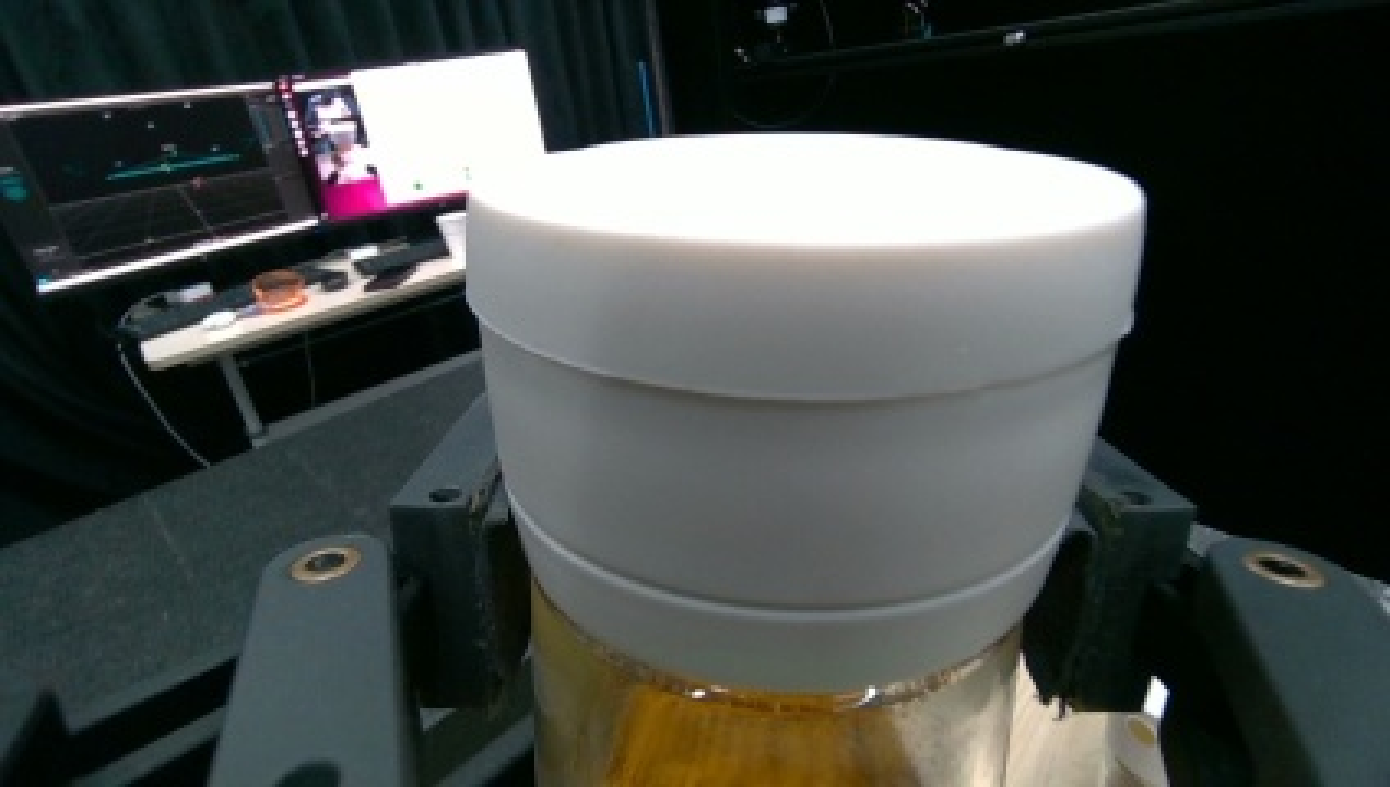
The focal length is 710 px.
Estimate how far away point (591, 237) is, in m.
0.049
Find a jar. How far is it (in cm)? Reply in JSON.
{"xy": [804, 408], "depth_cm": 4.9}
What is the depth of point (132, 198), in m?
1.399
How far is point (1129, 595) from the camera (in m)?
0.075
